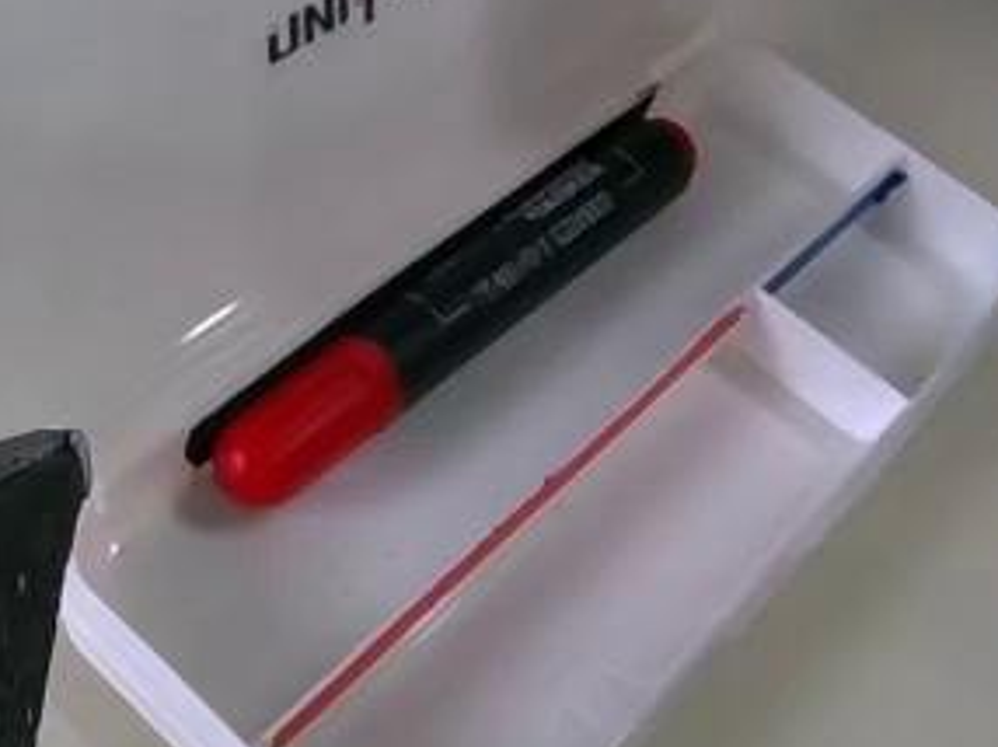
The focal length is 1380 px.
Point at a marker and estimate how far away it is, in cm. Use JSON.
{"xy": [490, 277], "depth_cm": 24.6}
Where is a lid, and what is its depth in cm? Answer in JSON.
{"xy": [242, 92], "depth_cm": 21.9}
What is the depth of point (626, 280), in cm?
27.2
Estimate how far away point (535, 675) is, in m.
0.222
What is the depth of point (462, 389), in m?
0.249
